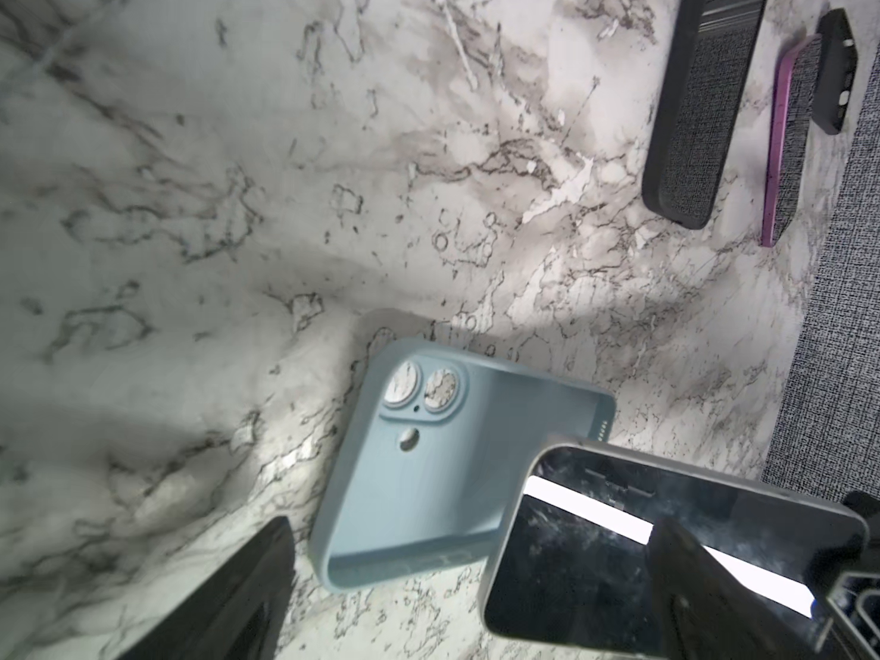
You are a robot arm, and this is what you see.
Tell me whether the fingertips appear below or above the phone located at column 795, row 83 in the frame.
below
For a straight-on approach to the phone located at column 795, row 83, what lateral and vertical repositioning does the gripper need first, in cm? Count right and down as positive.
+24.9, -9.7
